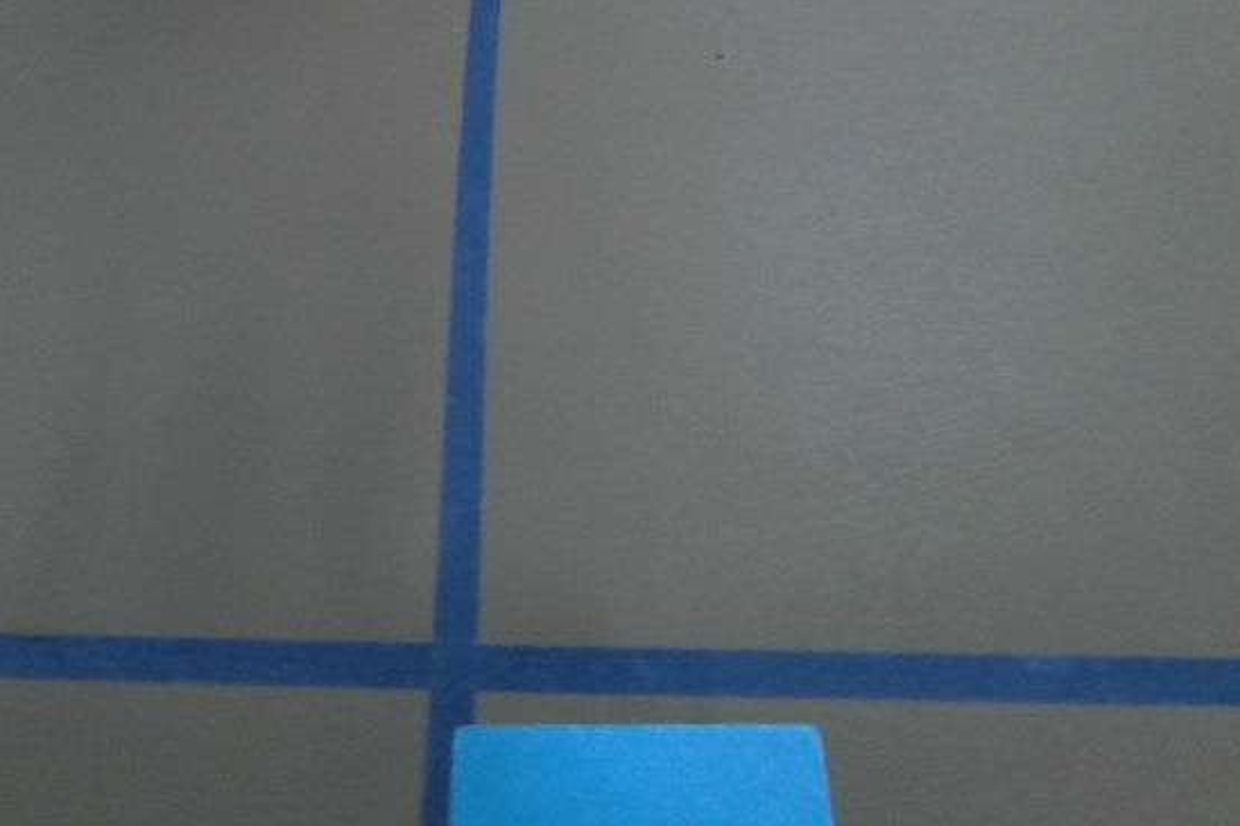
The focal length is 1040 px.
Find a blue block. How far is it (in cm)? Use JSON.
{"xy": [544, 795], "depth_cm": 14.3}
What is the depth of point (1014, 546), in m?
0.237
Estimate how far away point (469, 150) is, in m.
0.307
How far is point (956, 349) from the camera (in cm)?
26.5
